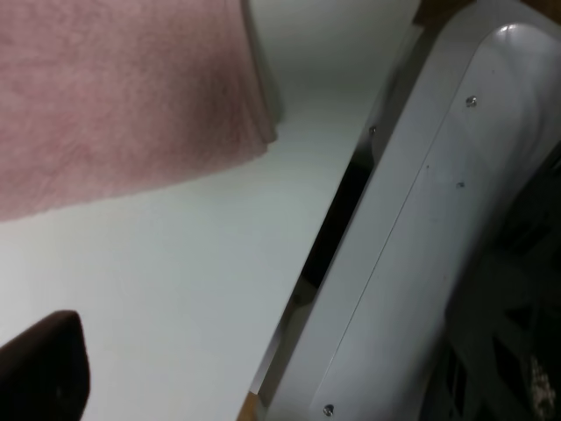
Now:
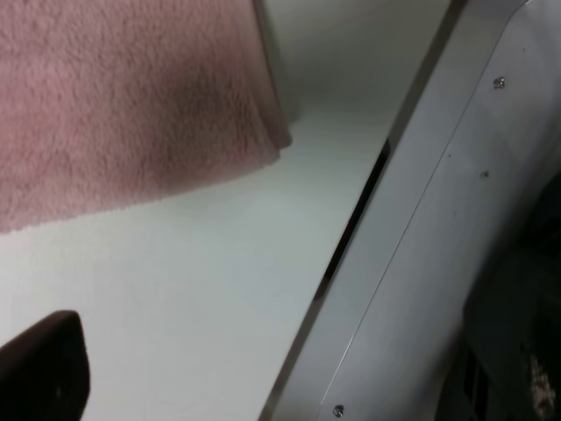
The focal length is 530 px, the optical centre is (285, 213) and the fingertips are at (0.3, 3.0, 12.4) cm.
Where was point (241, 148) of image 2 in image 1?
[234, 143]
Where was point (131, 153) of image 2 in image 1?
[141, 147]
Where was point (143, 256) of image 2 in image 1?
[148, 238]
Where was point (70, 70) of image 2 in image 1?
[94, 77]
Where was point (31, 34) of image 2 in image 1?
[64, 47]
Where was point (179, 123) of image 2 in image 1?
[182, 121]
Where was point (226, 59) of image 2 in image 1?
[222, 69]
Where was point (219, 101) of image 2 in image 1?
[216, 103]
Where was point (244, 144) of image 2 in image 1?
[236, 139]
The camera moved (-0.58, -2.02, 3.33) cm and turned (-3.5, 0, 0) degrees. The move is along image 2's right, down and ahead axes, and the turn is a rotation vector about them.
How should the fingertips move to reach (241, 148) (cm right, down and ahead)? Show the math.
Match in image 1: (234, 143)
Lens distortion: small
Without the rotation = (234, 143) rotated by (3.5, 0, 0) degrees = (233, 110)
Parallax in y = 110 - 148 = -38 px
Pixels from centre = 110 - 213 = -103 px
Depth = (focal length * move down - pixels from centre * move ahead) / parallax = (530 * (-2.02) - (-103) * 3.33) / (-38) = (-1070.6 - (-342.99)) / (-38) = -727.61 / (-38) = 19.1 cm
Right of the camera = (x - centre x) * depth / focal length = (241 - 285) * 19.1 / 530 = -1.6 cm
Down from the camera = (y - centre y) * depth / focal length = (148 - 213) * 19.1 / 530 = -2.3 cm
From the fingertips = (right, down, depth) - fingertips = (-1.6, -2.3, 19.1) - (0.3, 3.0, 12.4) = (-1.9, -5.3, 6.7) cm
Between the fingers? no
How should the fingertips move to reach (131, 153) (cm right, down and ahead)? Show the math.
Match in image 1: (141, 147)
Lens distortion: small
Without the rotation = (141, 147) rotated by (3.5, 0, 0) degrees = (140, 114)
Parallax in y = 114 - 153 = -39 px
Pixels from centre = 114 - 213 = -99 px
Depth = (focal length * move down - pixels from centre * move ahead) / parallax = (530 * (-2.02) - (-99) * 3.33) / (-39) = (-1070.6 - (-329.67)) / (-39) = -740.93 / (-39) = 19.0 cm
Right of the camera = (x - centre x) * depth / focal length = (131 - 285) * 19.0 / 530 = -5.5 cm
Down from the camera = (y - centre y) * depth / focal length = (153 - 213) * 19.0 / 530 = -2.2 cm
From the fingertips = (right, down, depth) - fingertips = (-5.5, -2.2, 19.0) - (0.3, 3.0, 12.4) = (-5.8, -5.2, 6.6) cm
Between the fingers? no
